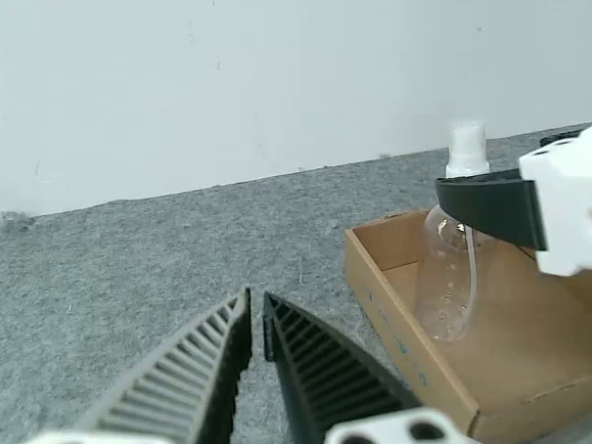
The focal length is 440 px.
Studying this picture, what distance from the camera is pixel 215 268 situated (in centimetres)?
33.1

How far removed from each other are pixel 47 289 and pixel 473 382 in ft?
0.923

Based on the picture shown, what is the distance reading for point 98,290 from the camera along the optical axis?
0.310 meters

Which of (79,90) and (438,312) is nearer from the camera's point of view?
(438,312)

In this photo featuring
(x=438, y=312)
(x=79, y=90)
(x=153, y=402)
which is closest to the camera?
(x=153, y=402)

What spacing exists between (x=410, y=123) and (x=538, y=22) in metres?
0.147

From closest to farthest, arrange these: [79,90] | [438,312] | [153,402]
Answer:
[153,402], [438,312], [79,90]

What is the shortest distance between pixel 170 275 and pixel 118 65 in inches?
7.83

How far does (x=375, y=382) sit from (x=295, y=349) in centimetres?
2.0

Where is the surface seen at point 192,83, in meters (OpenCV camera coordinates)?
(-0.095, -0.127, 0.408)

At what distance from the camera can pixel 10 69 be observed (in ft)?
1.248

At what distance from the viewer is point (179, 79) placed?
40.5 centimetres

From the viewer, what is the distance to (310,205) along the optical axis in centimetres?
38.2

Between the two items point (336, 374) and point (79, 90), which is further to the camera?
point (79, 90)

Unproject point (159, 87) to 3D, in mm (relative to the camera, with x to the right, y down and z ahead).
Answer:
(-123, -122, 403)

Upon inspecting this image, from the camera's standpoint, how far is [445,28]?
0.420 m

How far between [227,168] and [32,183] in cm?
18.4

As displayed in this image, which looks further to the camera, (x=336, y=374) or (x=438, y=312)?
(x=438, y=312)

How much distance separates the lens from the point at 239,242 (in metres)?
0.351

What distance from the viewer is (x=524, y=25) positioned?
424mm

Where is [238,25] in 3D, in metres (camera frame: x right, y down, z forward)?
(-0.051, -0.174, 0.394)

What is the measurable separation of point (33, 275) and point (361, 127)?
317 mm

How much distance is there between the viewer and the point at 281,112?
43.0 centimetres
